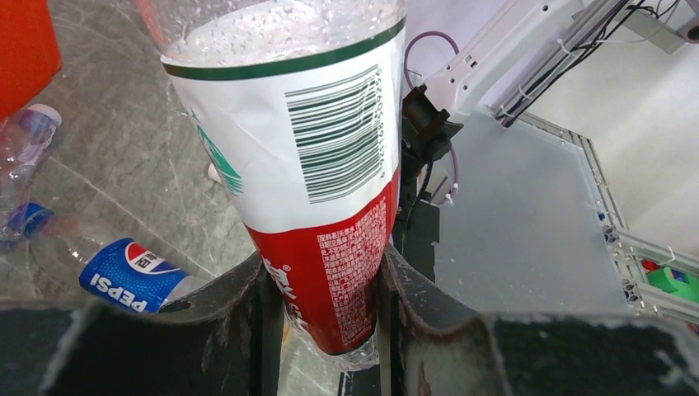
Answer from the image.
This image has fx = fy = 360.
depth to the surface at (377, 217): 9.3 centimetres
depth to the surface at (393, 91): 7.8 centimetres
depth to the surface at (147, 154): 44.7 centimetres
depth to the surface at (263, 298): 8.2 centimetres
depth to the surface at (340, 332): 10.8 centimetres
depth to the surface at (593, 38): 63.2 centimetres
